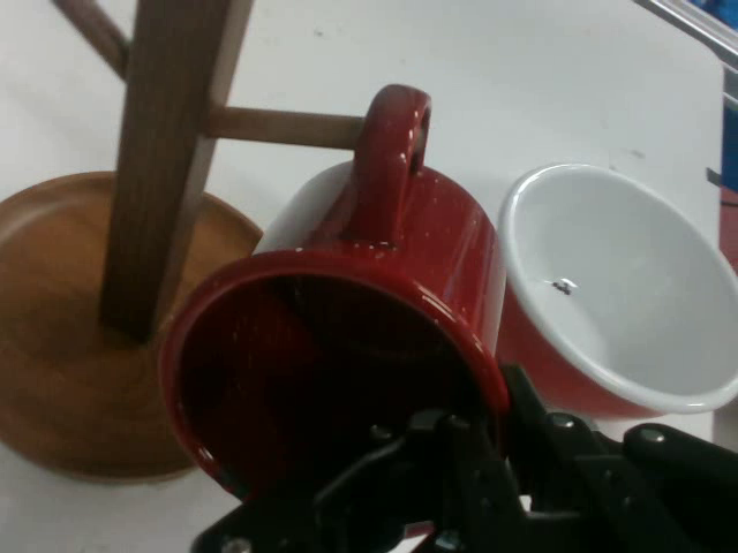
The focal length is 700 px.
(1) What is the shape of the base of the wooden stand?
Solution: The base of the wooden stand is round.
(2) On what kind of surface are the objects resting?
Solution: A white, flat surface.
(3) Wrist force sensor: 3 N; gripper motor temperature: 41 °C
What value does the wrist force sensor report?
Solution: The wrist force sensor reports 3 N.
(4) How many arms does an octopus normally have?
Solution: An octopus normally has eight arms.
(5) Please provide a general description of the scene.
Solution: A black gripper is at the rim of a glossy red mug, whose open end faces the camera. To the left is a wooden stand with a post and pegs, and to the right is a red vessel with a white interior. The items are shown against a white surface.
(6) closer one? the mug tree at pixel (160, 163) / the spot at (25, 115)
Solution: The mug tree at pixel (160, 163).
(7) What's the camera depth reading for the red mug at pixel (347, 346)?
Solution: 8.8 in.
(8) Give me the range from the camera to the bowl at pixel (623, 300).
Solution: 16.7 in.
